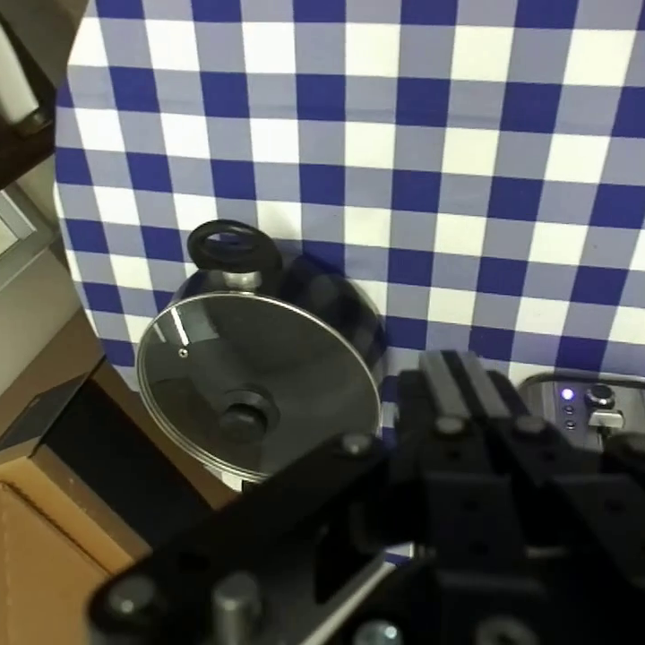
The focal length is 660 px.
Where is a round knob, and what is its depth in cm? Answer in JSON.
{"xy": [243, 419], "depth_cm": 65.8}
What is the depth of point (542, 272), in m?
0.628
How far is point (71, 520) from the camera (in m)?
1.167
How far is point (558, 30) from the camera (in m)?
0.502
